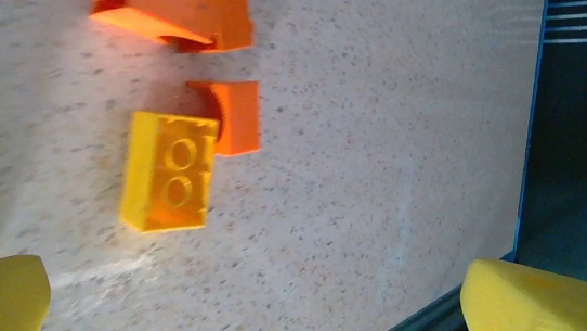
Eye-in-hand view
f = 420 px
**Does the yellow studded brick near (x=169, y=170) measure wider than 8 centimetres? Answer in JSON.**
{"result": false}

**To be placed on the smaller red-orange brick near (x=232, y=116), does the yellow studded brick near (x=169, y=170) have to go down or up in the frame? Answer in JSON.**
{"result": "up"}

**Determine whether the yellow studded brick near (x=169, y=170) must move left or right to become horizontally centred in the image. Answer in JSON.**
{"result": "right"}

